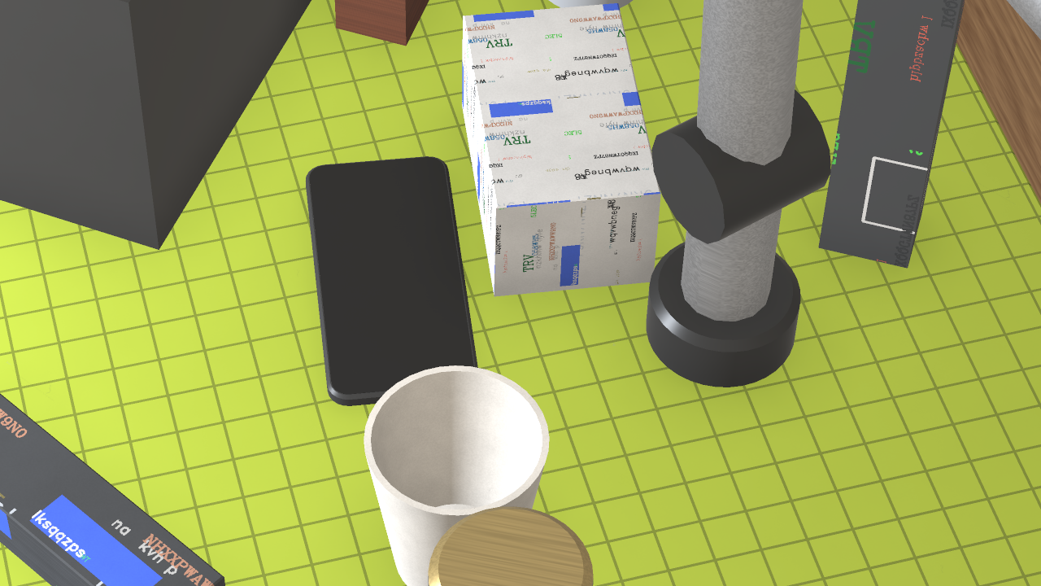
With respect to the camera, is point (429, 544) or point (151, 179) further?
point (151, 179)

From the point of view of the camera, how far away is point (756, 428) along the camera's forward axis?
1310 mm

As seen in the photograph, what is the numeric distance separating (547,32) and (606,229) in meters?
0.11

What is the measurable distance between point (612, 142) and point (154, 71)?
0.720 feet

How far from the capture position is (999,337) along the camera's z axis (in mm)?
1348

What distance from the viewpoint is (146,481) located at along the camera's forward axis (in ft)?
4.21

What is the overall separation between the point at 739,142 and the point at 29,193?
14.78 inches

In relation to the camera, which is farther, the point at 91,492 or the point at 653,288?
the point at 653,288

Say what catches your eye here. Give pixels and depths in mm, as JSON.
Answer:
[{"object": "phone", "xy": [386, 274], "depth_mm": 1354}, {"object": "cup", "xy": [450, 456], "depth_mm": 1253}]

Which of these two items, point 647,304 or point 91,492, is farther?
point 647,304

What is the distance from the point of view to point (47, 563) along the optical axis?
1232 mm

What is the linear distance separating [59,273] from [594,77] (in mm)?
278

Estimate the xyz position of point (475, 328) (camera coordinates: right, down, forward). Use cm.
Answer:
(-2.2, 1.7, 134.5)

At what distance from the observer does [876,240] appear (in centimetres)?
136.4

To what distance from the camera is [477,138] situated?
1.37 metres

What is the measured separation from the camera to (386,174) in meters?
1.40

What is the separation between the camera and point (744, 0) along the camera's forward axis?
115.1 centimetres

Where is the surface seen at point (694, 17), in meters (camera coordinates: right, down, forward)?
(0.093, -0.146, 1.482)
